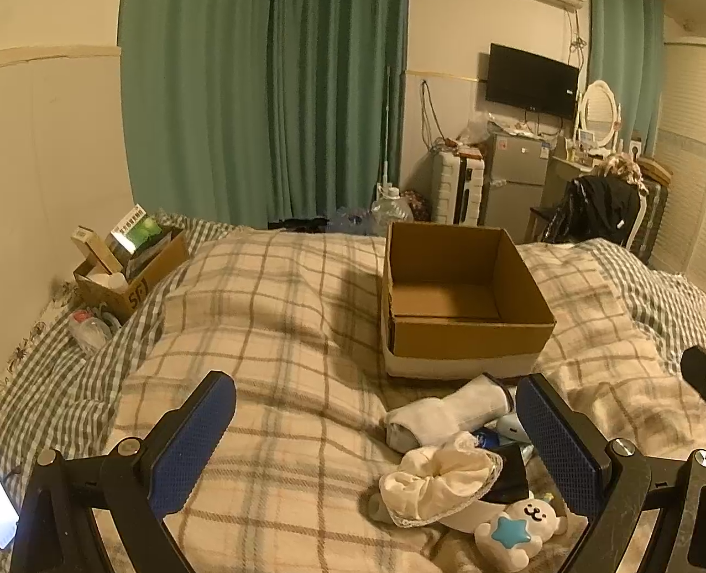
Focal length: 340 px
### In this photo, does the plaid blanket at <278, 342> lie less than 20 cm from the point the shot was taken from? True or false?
False.

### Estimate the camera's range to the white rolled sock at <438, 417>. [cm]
29.7 cm.

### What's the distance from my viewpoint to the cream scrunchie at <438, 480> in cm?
20.2 cm.

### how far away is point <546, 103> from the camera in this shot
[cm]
188.6 cm.

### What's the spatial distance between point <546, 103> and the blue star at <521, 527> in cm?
259.3 cm.

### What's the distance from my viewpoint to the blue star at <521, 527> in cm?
17.2 cm.

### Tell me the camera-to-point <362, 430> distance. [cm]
32.3 cm.

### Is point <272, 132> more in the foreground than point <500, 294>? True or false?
False.

